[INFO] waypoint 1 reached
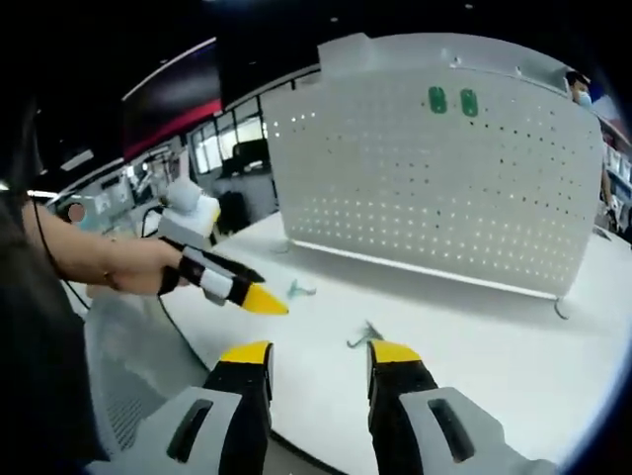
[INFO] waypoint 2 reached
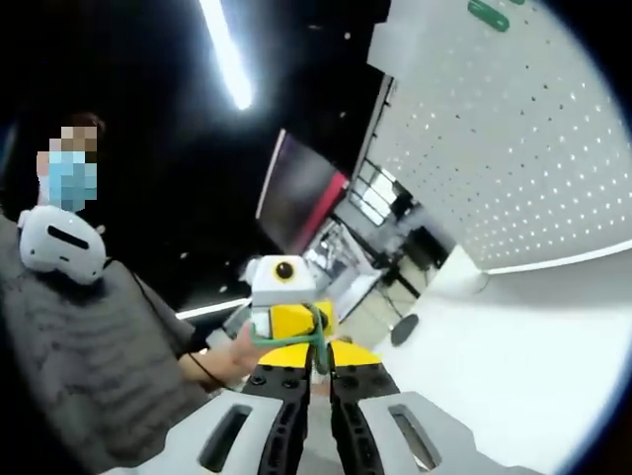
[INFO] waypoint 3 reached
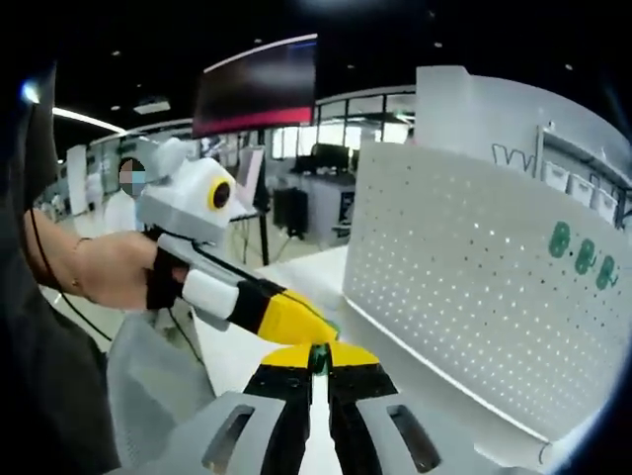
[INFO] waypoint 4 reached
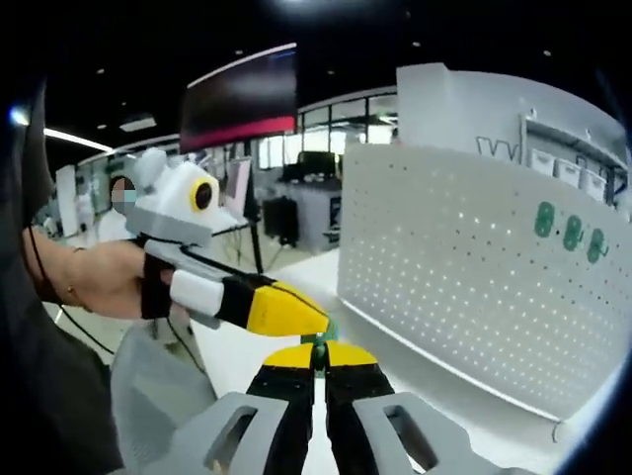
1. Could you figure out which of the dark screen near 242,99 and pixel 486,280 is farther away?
The dark screen near 242,99.
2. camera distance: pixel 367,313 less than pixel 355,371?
No.
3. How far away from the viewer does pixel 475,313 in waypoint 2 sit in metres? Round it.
About 0.31 m.
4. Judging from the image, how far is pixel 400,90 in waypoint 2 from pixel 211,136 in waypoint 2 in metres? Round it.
About 2.39 m.
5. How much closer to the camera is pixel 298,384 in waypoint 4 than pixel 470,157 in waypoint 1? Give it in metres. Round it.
0.17 m.
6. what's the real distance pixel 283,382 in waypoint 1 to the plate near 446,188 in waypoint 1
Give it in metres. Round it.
About 0.37 m.
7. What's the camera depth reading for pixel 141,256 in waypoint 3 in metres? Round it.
About 0.11 m.
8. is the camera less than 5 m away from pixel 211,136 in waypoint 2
Yes.
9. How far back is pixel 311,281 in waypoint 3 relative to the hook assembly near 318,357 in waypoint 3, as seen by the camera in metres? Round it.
About 0.48 m.
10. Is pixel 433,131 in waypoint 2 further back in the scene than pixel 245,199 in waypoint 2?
No.
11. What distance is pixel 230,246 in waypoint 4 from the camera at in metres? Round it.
About 2.54 m.
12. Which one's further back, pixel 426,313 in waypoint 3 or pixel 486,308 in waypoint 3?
Pixel 426,313 in waypoint 3.
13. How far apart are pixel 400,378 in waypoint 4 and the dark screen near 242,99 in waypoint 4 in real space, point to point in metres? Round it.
About 0.89 m.
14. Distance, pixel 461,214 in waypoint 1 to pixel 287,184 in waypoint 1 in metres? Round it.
About 0.37 m.
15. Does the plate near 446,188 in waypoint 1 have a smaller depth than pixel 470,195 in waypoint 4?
No.
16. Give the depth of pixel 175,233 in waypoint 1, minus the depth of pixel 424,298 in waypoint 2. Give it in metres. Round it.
-0.35 m.
